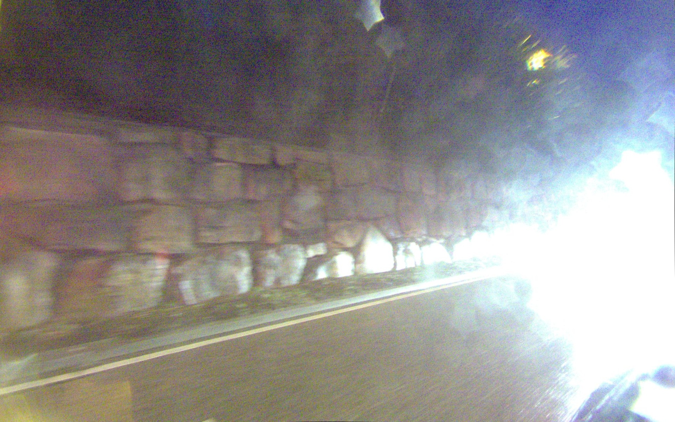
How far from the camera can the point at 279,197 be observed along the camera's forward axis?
636 centimetres

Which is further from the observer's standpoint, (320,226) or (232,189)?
(320,226)

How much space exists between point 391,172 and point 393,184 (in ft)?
0.87

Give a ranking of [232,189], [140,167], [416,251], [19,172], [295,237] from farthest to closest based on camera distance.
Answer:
[416,251] > [295,237] > [232,189] > [140,167] > [19,172]

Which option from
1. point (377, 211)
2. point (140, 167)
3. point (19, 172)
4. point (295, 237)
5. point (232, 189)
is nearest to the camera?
point (19, 172)

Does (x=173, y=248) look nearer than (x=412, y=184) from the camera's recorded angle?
Yes

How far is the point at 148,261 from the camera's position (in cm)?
468

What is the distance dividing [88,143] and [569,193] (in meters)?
17.4

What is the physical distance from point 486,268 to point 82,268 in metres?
8.08

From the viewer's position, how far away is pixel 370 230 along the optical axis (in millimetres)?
7527

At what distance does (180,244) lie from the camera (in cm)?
502

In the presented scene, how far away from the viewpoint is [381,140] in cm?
1495

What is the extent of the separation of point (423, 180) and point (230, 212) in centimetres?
542

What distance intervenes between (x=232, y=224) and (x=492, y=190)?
29.0 feet

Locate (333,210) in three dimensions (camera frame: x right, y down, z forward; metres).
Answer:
(0.01, 0.06, 6.91)

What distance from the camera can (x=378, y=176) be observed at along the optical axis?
7.96 metres

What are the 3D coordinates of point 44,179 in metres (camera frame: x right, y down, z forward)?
(-3.46, -0.32, 4.18)

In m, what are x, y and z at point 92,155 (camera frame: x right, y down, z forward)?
(-3.11, -0.64, 4.52)

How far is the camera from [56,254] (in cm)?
418

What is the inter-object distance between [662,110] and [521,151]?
3323 cm

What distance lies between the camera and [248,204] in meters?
5.85

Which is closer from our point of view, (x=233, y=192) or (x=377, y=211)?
(x=233, y=192)

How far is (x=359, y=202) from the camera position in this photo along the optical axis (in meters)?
7.40
